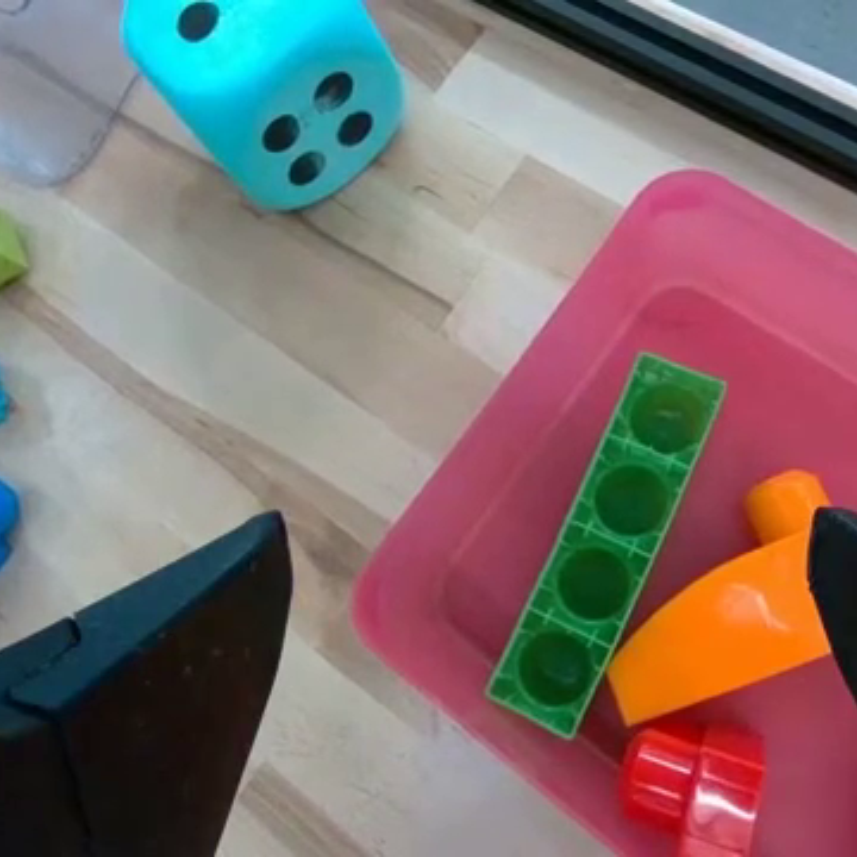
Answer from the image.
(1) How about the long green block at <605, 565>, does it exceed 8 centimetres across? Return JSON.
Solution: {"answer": false}
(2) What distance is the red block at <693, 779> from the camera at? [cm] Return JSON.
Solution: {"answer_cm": 21.4}
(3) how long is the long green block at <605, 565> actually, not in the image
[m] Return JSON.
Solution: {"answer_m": 0.126}
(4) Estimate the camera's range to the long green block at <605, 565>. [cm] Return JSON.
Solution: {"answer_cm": 25.8}
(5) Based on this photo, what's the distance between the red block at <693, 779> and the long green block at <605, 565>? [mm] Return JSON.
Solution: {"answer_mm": 71}
